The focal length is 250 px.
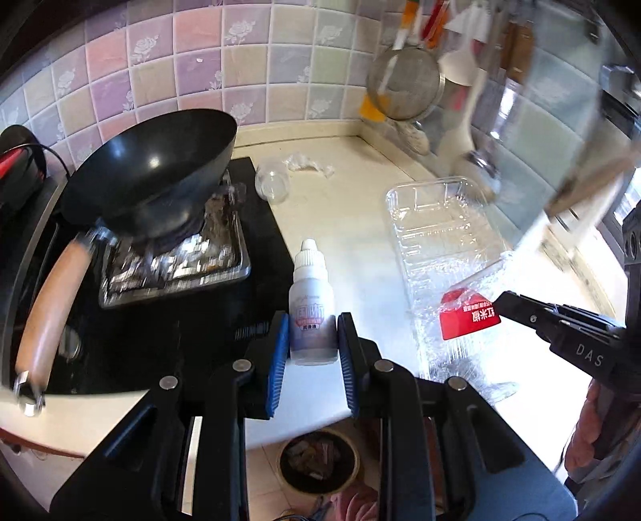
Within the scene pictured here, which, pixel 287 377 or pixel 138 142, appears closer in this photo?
pixel 287 377

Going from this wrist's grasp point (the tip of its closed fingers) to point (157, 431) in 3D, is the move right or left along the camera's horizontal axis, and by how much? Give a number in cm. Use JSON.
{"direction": "left", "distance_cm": 4.2}

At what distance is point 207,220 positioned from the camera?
1.079ft

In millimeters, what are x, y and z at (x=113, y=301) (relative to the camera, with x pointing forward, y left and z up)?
(228, 249, -60)

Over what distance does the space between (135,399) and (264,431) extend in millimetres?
140

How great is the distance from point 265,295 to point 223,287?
5.0cm

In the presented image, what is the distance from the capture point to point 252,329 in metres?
0.245

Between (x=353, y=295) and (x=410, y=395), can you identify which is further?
(x=353, y=295)

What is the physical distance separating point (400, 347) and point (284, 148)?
46.5 centimetres

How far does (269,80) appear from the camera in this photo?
1.432ft

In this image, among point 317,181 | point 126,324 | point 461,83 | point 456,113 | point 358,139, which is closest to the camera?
point 126,324

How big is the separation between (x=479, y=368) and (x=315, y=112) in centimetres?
61.1

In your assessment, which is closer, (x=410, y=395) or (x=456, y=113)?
(x=410, y=395)

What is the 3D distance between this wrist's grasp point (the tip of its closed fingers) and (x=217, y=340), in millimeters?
153

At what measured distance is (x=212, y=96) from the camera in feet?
1.359

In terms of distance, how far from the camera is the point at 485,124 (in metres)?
0.289

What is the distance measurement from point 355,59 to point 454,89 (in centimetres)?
28.0

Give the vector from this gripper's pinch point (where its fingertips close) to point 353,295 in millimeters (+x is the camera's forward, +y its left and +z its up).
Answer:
(160, -47, -16)

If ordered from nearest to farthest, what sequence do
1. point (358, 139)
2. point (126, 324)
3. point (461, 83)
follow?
1. point (126, 324)
2. point (461, 83)
3. point (358, 139)

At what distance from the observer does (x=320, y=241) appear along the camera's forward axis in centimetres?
34.2

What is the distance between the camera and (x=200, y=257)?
28.5 centimetres

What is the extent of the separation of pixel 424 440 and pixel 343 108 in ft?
2.170

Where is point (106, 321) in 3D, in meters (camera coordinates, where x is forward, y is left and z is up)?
(0.214, 0.253, -0.083)

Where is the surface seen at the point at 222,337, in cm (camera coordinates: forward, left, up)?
(23.5, 9.6, -8.8)

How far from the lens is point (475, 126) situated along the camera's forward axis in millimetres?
305

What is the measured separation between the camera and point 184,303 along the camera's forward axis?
0.250 metres

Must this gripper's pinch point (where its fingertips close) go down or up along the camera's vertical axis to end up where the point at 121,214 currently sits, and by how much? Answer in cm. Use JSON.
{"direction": "up", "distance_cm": 6.8}
